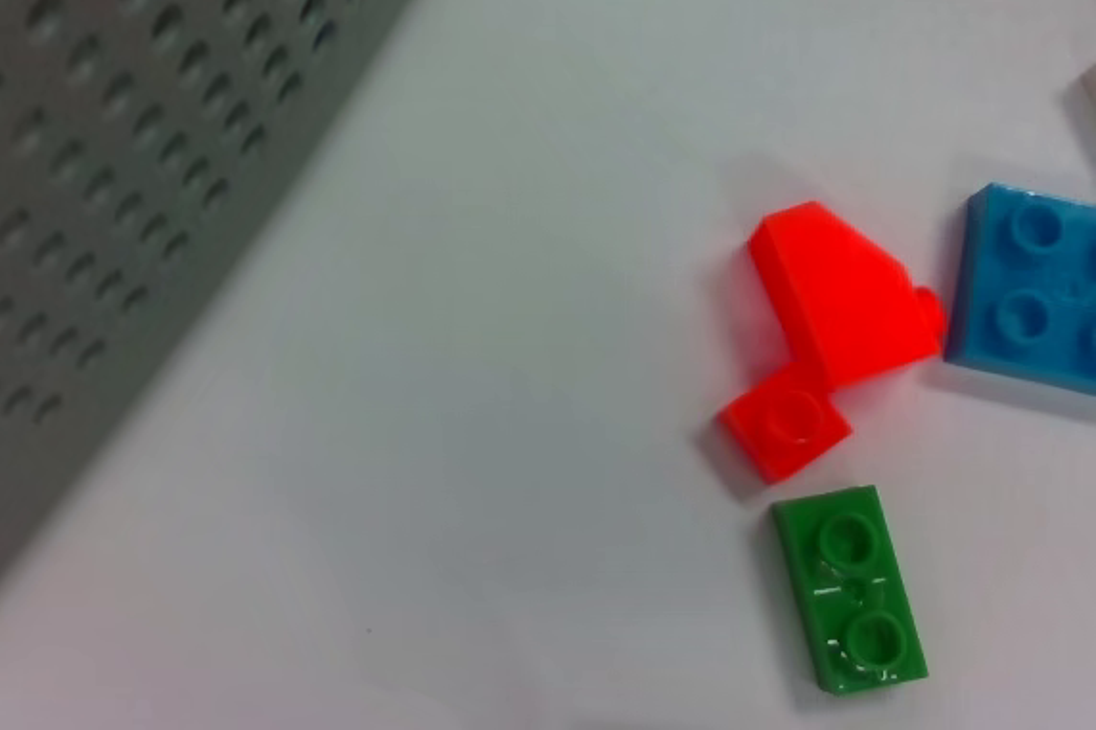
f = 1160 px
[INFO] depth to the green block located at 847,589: 19cm
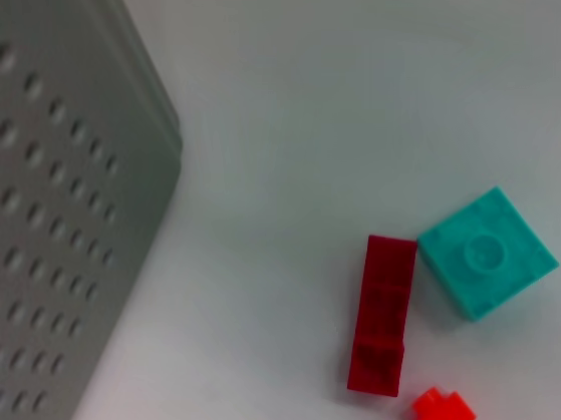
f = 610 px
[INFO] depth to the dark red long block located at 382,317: 19cm
